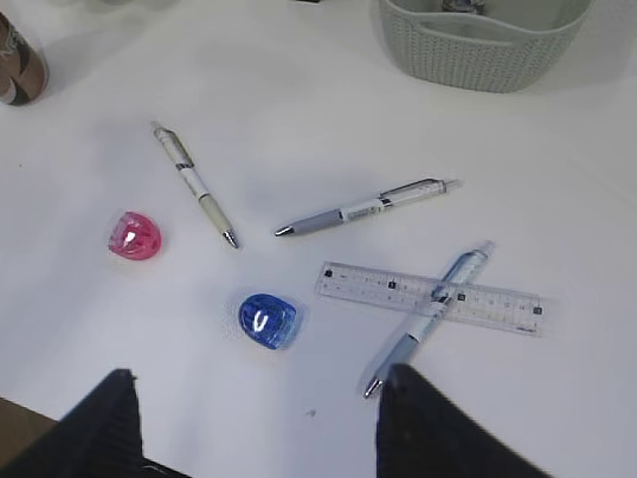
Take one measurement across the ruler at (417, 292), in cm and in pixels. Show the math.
Actual span ≈ 16.2 cm
Opposite edges: (321, 274), (545, 317)
Span in the image = √((545 − 321)² + (317 − 274)²) = 228 px
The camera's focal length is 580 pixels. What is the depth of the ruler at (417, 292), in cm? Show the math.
Depth = focal length × actual span / span in the image = 580 × 16.2 / 228 = 41.2 cm
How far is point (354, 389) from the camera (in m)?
0.425
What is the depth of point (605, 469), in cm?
37.9
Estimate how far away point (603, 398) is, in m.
0.393
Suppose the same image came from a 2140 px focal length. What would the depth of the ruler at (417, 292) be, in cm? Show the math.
Depth = focal length × actual span / span in the image = 2140 × 16.2 / 228 = 152.1 cm
